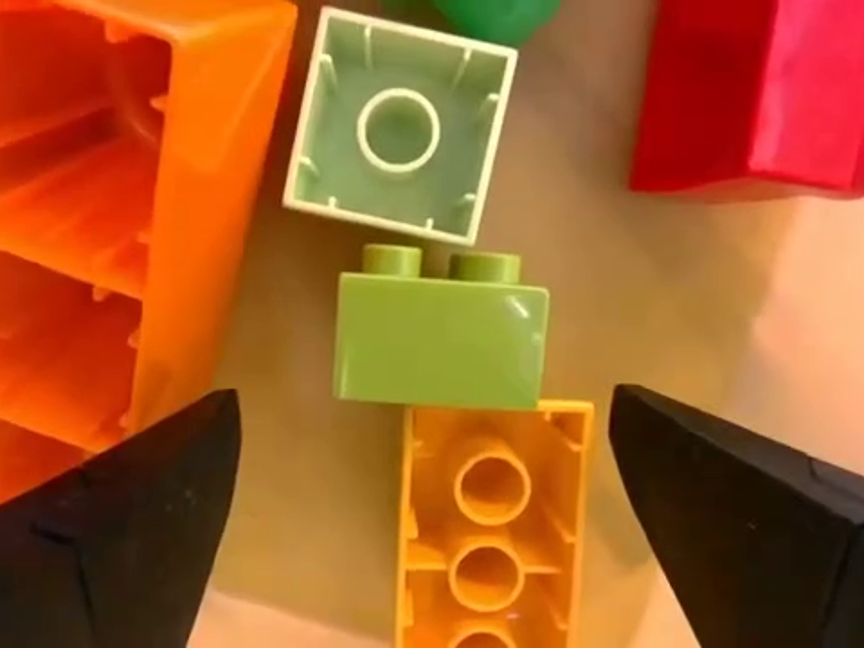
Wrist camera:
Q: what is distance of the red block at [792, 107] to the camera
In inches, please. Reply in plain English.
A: The red block at [792, 107] has a depth from the camera of 3 inches.
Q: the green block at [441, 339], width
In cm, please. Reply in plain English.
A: The green block at [441, 339] is roughly 2 centimetres across.
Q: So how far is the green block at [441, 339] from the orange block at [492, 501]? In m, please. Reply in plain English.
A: The Euclidean distance from the green block at [441, 339] to the orange block at [492, 501] measures 0.03 metres.
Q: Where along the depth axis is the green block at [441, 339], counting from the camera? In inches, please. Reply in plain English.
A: Measured from the camera, the green block at [441, 339] is 4 inches away.
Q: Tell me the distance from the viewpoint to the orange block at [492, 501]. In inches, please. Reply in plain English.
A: From where the picture was taken, the orange block at [492, 501] is about 4 inches away.
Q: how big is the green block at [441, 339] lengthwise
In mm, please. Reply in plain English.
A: The span of the green block at [441, 339] along its longest direction is 32 millimetres.
